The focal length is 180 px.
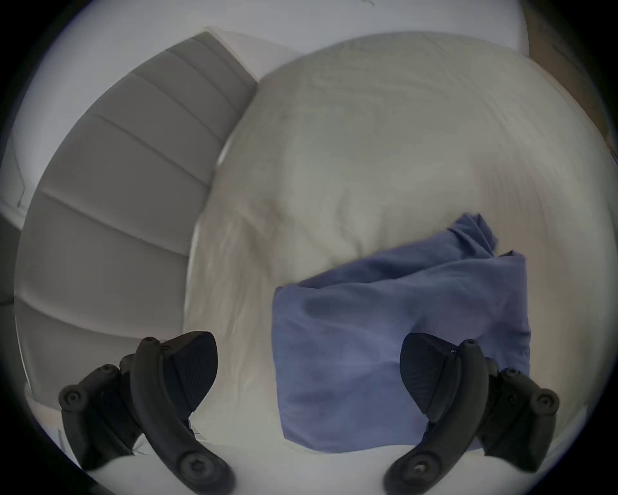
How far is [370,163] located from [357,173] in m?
0.02

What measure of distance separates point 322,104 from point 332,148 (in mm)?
140

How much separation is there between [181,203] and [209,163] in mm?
122

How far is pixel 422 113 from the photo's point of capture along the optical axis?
17.4 centimetres

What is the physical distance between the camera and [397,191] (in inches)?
6.57

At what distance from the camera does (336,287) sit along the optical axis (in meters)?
0.16

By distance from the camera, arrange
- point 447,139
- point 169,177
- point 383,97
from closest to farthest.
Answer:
point 447,139
point 383,97
point 169,177

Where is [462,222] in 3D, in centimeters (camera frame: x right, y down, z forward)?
(14.0, -2.3, 12.9)

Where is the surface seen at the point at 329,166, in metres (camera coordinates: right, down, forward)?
(0.025, -0.104, 0.217)

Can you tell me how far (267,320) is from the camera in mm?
205

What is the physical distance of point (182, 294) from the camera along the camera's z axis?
0.27 meters

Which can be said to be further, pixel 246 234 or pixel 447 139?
pixel 246 234

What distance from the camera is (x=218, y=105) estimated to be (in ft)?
1.14

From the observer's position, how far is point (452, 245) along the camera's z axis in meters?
0.13

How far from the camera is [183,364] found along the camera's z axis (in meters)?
0.05

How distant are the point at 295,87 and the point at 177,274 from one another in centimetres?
51.8

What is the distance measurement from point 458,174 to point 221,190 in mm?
390

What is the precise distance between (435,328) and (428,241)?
0.247 ft

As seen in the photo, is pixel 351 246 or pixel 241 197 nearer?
pixel 351 246

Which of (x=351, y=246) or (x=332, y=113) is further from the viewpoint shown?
(x=332, y=113)

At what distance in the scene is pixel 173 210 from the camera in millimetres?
267

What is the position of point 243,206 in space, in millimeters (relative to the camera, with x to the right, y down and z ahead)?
(-106, -67, 276)

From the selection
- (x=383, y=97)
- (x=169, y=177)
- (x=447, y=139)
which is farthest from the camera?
(x=169, y=177)
